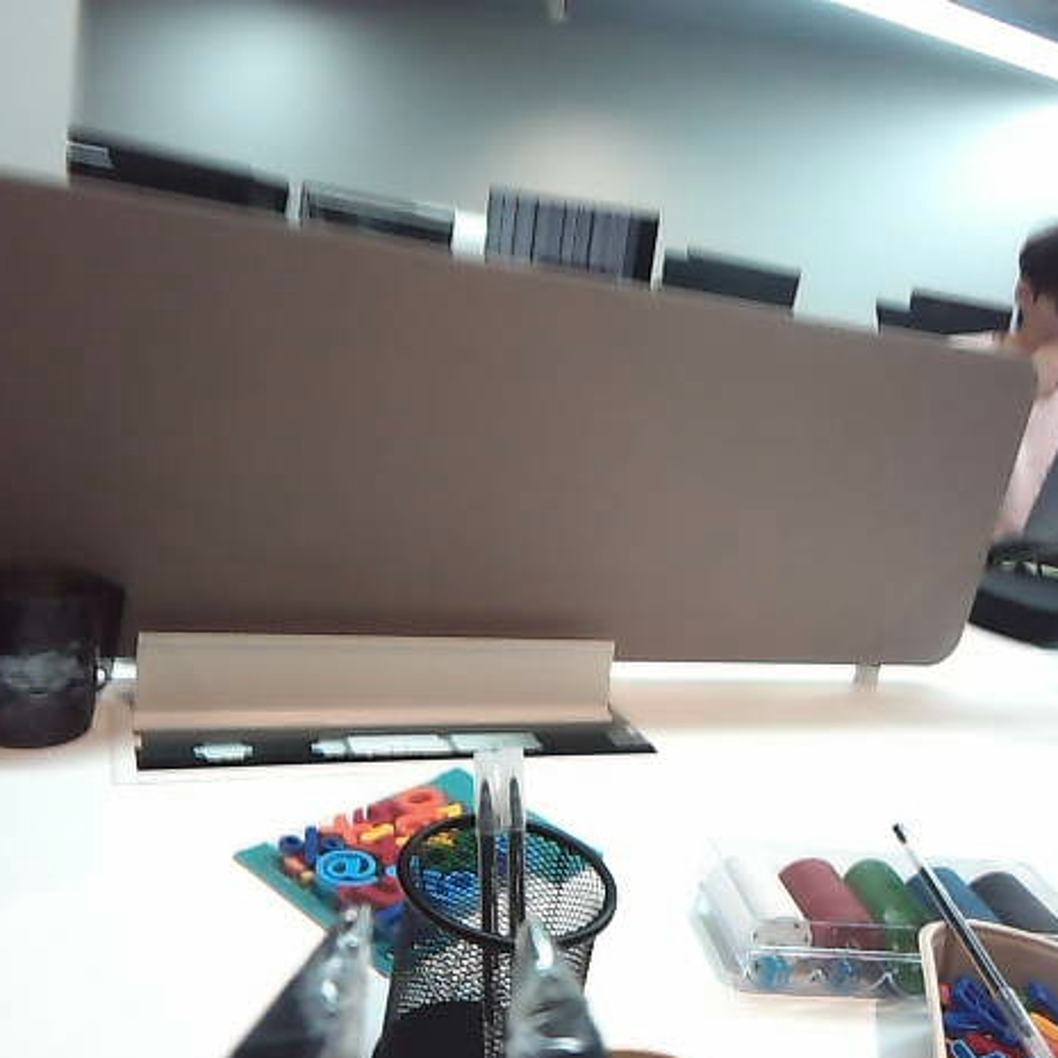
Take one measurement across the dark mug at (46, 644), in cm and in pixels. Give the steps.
True span: about 11.5 cm
Endpoints: (44, 748), (48, 566)
Span in pixels = sqrt((48 - 44)^2 + (748 - 566)^2) = 182 px
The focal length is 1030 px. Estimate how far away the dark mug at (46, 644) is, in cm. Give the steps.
Depth = focal length * true span / span in pixels = 1030 * 11.5 / 182 = 65.1 cm
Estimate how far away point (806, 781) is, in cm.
78.7
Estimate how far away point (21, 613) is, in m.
0.621
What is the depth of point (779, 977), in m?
0.533
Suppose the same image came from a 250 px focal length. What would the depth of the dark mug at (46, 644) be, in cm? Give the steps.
Depth = focal length * true span / span in pixels = 250 * 11.5 / 182 = 15.8 cm
